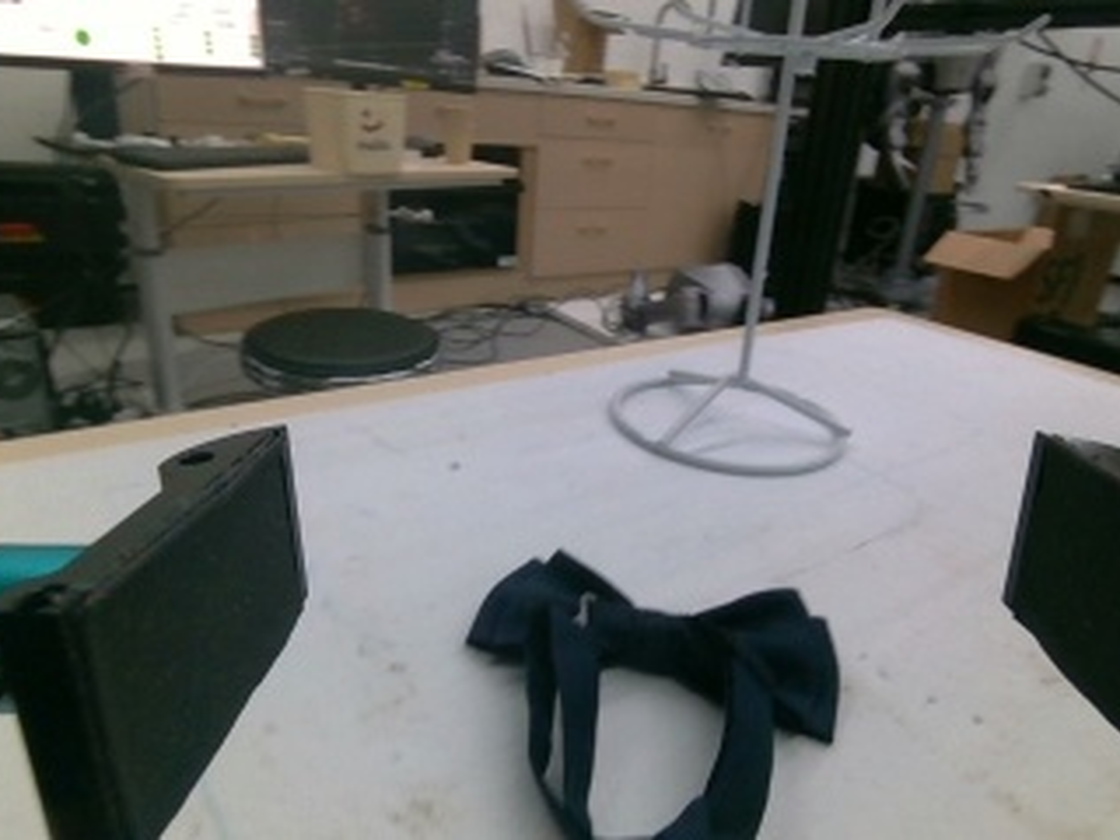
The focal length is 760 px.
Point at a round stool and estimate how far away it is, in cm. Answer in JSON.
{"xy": [316, 348], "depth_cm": 117.1}
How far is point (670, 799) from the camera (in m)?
0.204
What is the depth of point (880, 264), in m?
3.534
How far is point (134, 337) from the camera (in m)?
2.390
